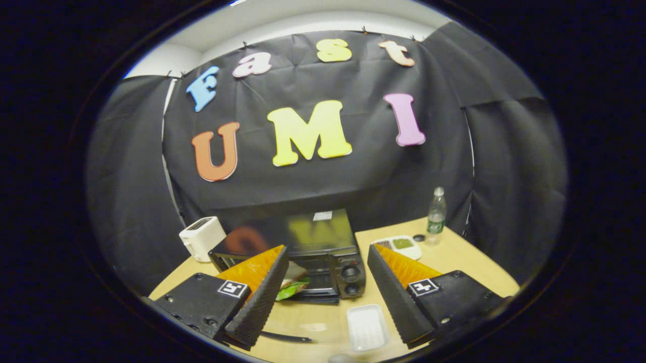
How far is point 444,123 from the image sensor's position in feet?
2.003

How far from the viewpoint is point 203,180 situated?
2.248 ft

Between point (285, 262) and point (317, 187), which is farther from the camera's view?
point (317, 187)

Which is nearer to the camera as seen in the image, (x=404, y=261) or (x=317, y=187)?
(x=404, y=261)

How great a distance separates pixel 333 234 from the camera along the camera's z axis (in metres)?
0.326

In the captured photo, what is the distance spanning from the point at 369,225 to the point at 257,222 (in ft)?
1.586

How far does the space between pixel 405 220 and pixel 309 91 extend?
0.825 meters

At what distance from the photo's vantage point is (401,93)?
0.600 m

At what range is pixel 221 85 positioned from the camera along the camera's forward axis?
58.9 centimetres

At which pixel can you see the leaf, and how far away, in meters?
(290, 290), 0.304 meters

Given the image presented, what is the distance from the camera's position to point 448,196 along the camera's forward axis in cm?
67.3

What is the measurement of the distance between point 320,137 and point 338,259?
0.556 meters

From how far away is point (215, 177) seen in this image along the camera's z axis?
26.75 inches

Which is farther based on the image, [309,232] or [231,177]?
[231,177]

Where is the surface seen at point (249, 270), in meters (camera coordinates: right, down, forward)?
(-0.054, 0.071, 0.095)

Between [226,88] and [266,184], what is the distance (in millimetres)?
637

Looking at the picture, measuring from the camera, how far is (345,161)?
674 mm

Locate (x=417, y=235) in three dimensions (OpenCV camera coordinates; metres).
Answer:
(0.342, 0.210, 0.501)
